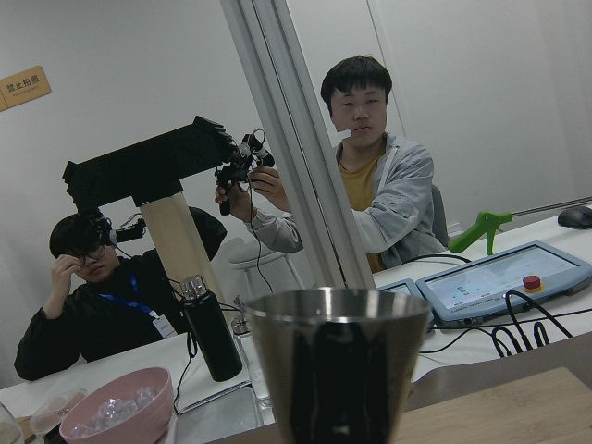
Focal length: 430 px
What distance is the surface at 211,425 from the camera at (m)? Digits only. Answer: 0.70
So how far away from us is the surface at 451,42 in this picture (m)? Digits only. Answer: 2.24
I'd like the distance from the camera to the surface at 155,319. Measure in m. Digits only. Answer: 1.44
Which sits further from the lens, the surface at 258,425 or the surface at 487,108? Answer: surface at 487,108
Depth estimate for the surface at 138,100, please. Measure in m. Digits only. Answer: 2.30
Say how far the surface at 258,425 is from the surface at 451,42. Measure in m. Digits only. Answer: 2.20
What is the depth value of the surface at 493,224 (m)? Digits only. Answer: 1.03
